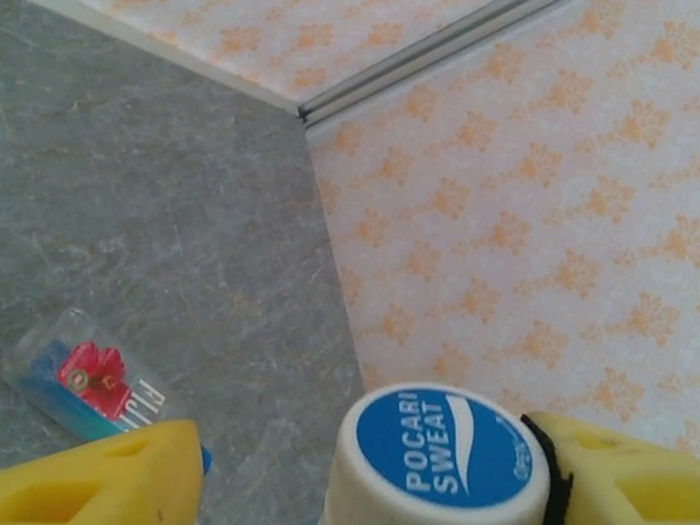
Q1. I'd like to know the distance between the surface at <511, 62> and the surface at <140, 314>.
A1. 54.0 centimetres

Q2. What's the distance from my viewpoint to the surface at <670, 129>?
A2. 61.3 centimetres

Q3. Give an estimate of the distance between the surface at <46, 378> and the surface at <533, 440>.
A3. 34.6 centimetres

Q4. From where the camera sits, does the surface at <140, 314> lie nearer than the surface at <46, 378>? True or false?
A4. false

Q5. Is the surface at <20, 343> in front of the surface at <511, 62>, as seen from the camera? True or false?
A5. true

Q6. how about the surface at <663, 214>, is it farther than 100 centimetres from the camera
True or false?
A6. false

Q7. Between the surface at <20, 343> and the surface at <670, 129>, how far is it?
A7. 65.8 centimetres

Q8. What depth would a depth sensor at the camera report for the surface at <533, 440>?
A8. 8.2 centimetres

